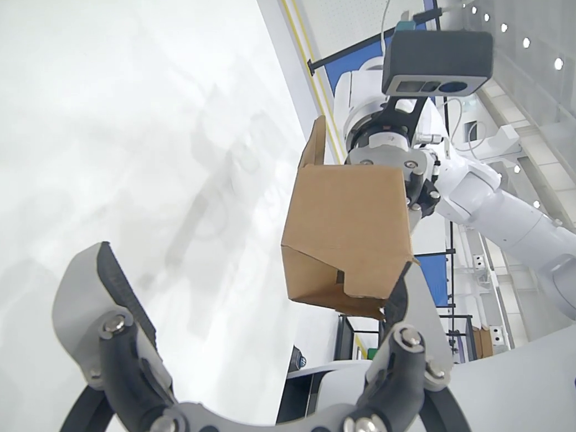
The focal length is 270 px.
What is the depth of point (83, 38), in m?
0.197
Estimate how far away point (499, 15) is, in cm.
410.8
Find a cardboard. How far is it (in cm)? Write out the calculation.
Pixel: (346, 242)
Opposite edges: (290, 205), (409, 233)
Size in the image = sqrt((409 - 290)**2 + (233 - 205)**2) = 122 px
Actual size ~ 7.7 cm
Depth = focal length * actual size / size in the image = 270 * 7.7 / 122 = 17.0 cm
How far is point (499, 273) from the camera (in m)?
4.469
